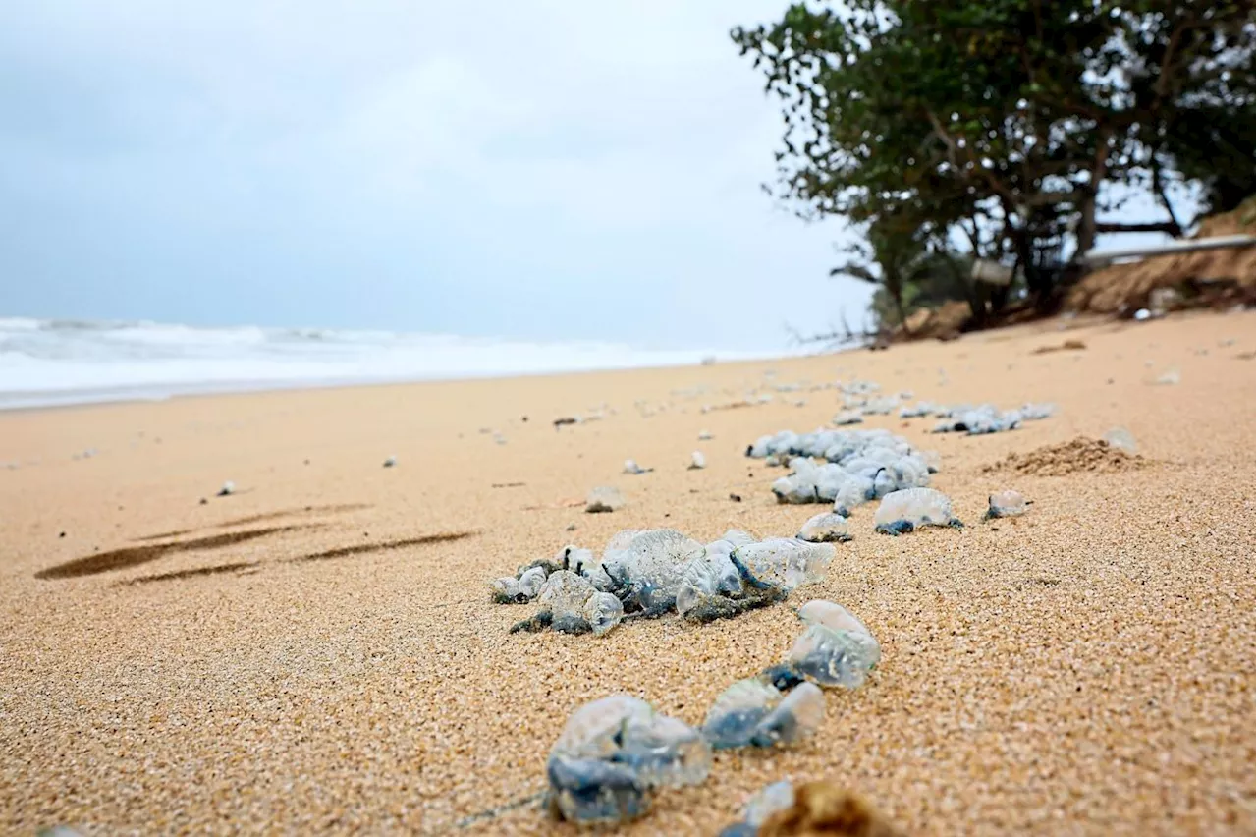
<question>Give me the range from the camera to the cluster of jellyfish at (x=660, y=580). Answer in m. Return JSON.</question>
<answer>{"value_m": 0.796}</answer>
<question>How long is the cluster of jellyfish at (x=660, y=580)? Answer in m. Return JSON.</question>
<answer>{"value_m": 0.253}</answer>
